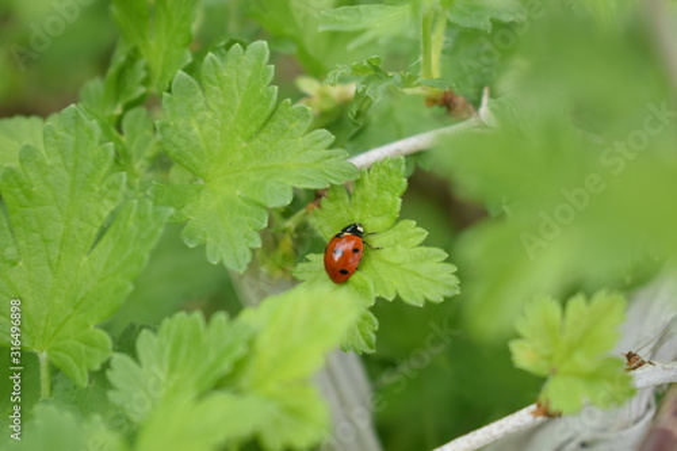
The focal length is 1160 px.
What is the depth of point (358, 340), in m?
0.134
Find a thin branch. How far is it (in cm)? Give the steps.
Location: (424, 138)
Opposite edges: (355, 164), (489, 113)
Size in pixels = √((489 − 355)² + (164 − 113)²) = 143 px
Actual size ≈ 1.8 cm
Depth = focal length × actual size ÷ size in pixels = 1160 × 1.8 ÷ 143 = 14.6 cm
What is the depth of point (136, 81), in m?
0.158
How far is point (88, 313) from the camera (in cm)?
13.1
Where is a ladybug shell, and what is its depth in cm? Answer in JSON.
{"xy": [343, 256], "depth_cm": 13.5}
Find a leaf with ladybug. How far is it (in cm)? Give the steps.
Location: (381, 252)
Opposite edges: (358, 179), (373, 351)
Size in pixels = √((373 − 358)² + (351 − 179)²) = 173 px
Actual size ≈ 2.0 cm
Depth = focal length × actual size ÷ size in pixels = 1160 × 2.0 ÷ 173 = 13.4 cm
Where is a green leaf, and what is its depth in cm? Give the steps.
Location: (238, 153)
Opposite edges: (238, 270), (241, 48)
Size in pixels = √((241 − 238)² + (270 − 48)²) = 222 px
Actual size ≈ 2.7 cm
Depth = focal length × actual size ÷ size in pixels = 1160 × 2.7 ÷ 222 = 14.1 cm
